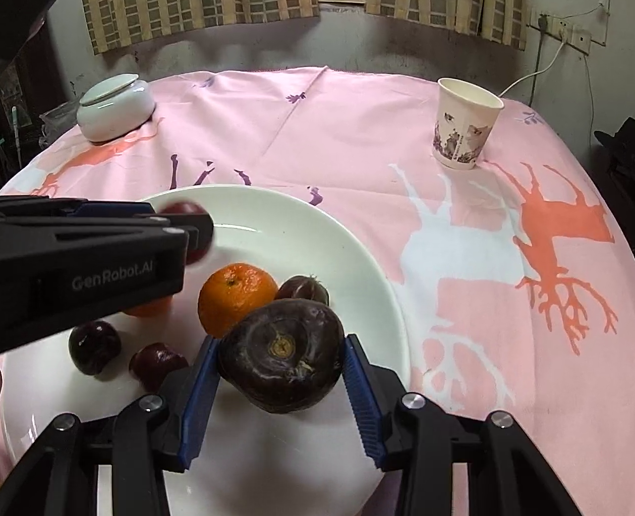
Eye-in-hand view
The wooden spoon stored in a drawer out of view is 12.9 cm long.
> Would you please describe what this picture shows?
A black gripper with blue pads holds a dark, round fruit-like item over a white plate of other fruit, on a table with a pink patterned cloth, a paper cup and a lidded jar.
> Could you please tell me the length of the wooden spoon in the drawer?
The wooden spoon is 12.9 cm long.
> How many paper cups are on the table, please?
One paper cup.
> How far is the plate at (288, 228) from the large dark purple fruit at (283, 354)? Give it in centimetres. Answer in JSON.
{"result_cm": 11.9}
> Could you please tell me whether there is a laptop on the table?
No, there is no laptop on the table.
